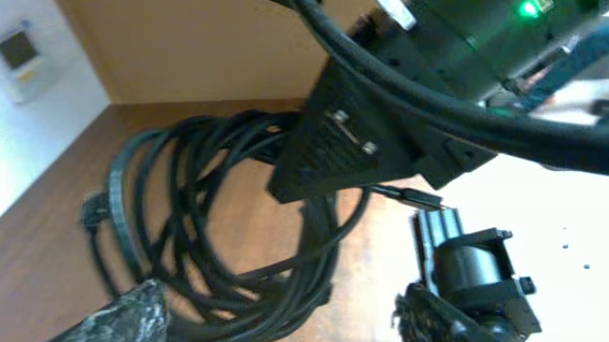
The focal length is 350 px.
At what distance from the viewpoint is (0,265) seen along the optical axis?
53.8 centimetres

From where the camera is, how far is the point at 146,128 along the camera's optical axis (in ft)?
2.669

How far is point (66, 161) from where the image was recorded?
73.8 centimetres

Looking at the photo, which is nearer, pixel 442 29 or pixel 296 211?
pixel 442 29

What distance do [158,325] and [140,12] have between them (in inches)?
33.00

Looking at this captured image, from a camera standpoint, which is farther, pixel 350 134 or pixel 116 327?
pixel 350 134

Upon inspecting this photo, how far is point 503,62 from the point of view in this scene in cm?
13.7

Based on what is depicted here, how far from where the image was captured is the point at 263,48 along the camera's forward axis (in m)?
0.782

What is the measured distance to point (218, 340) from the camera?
0.152 metres

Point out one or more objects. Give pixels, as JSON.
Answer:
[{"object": "coil", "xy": [214, 229]}]

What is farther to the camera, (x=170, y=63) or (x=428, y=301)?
(x=170, y=63)

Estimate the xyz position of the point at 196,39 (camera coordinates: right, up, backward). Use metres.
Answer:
(-0.246, 0.299, -0.785)

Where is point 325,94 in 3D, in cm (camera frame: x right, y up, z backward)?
(0.9, 3.4, -15.5)

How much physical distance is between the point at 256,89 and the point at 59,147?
46.7cm

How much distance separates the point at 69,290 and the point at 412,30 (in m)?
0.574

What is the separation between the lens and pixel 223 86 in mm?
859

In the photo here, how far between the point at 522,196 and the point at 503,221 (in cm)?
6.6

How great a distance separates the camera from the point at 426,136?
13.4 cm
